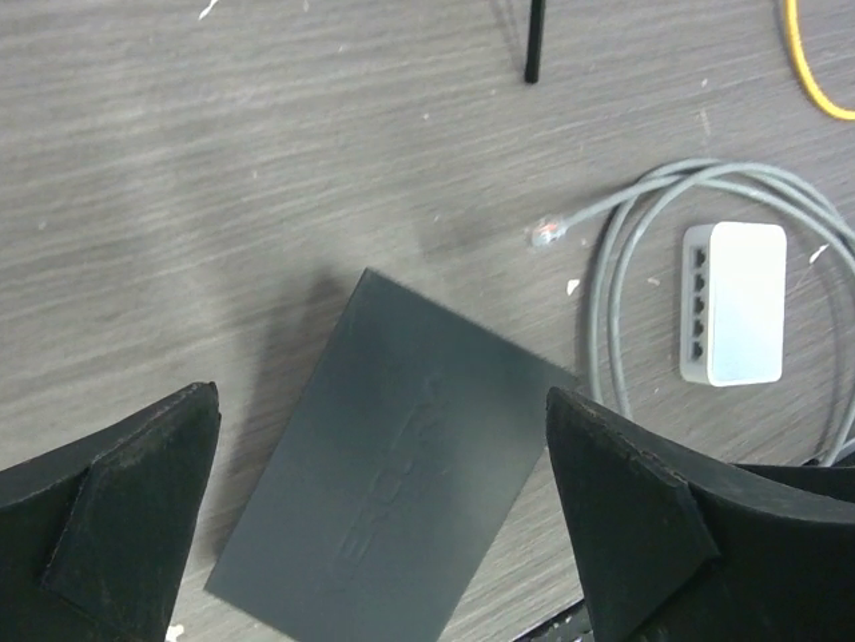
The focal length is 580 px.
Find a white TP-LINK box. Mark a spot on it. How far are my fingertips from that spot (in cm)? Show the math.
Where the fingertips would meet: pixel (380, 394), depth ~ 14.9 cm
White TP-LINK box: pixel (734, 253), depth ~ 36.2 cm
Ahead = object depth - fingertip depth = 36.2 - 14.9 = 21.3 cm
Right of the fingertips ~ 22.0 cm
Down from the fingertips ~ -6.3 cm
Straight-line distance = sqrt(ahead**2 + right**2 + down**2) = sqrt(21.3**2 + 22.0**2 + (-6.3)**2) = 31.3 cm
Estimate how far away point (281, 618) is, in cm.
22.6
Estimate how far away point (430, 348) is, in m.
0.230
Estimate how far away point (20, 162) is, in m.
0.233
